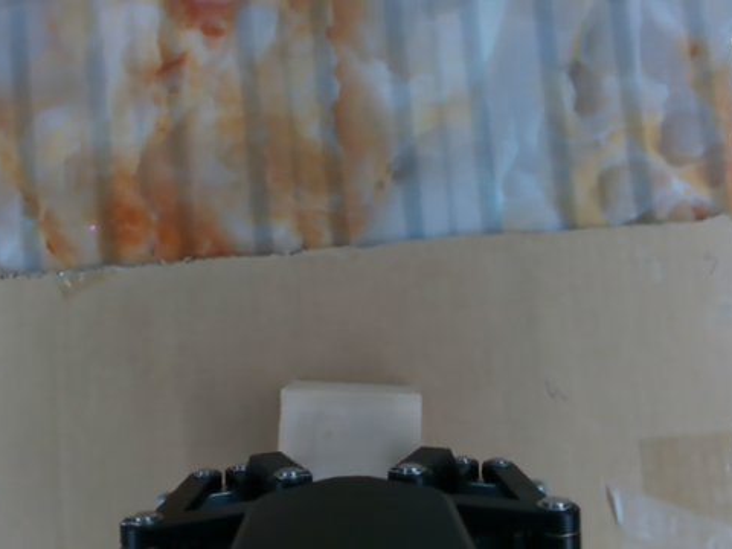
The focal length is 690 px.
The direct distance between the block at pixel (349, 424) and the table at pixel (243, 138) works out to 168 mm.
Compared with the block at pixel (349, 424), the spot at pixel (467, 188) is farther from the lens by 80 mm.
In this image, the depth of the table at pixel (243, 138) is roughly 366 mm.
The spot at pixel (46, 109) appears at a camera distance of 366 mm.
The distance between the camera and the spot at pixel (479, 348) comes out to 352 mm.
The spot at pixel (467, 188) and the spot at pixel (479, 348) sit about 84 mm from each other.
